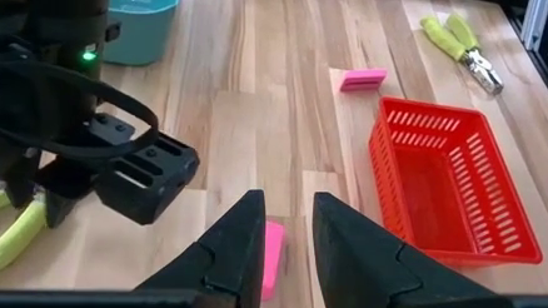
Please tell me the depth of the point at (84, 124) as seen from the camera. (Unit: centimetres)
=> Looks like 21.6 cm.
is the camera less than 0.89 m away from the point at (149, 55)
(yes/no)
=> yes
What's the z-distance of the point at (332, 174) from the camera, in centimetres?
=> Somewhere near 39.3 cm.
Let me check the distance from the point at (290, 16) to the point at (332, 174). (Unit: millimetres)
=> Somewhere around 232 mm.
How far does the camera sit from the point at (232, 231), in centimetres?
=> Roughly 8.0 cm.
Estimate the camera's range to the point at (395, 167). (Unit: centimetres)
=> The depth is 34.1 cm.
